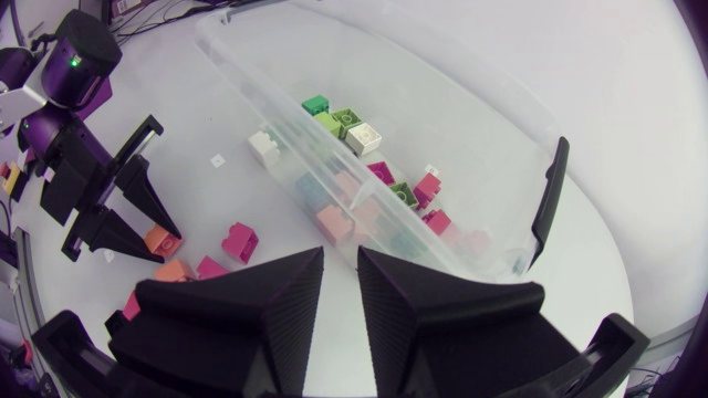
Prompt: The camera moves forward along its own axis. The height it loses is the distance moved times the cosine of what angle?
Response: roughly 30°

